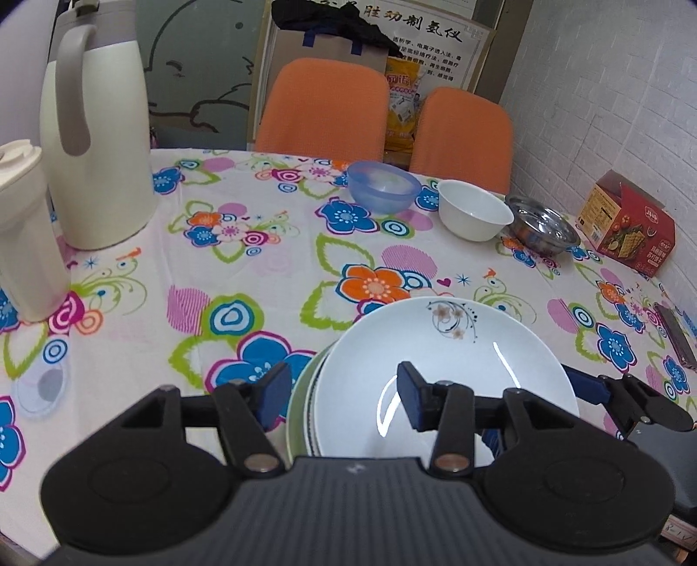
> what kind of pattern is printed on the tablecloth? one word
Floral
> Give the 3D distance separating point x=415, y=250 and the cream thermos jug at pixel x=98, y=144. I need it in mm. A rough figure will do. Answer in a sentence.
The vector from point x=415, y=250 to the cream thermos jug at pixel x=98, y=144 has a length of 360 mm.
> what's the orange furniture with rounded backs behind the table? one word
Chairs
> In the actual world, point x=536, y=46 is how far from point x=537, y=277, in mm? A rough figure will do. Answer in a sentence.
Between point x=536, y=46 and point x=537, y=277, the distance is 1239 mm.
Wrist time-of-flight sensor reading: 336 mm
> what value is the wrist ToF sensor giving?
The wrist time-of-flight sensor reads 336 mm.
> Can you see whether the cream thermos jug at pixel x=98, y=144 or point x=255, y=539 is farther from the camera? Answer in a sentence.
Between the cream thermos jug at pixel x=98, y=144 and point x=255, y=539, the more distant from the lens is the cream thermos jug at pixel x=98, y=144.
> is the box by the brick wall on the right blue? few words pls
No, it's red
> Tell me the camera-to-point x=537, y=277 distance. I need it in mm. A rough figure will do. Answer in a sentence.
The camera sees point x=537, y=277 at a depth of 400 mm.
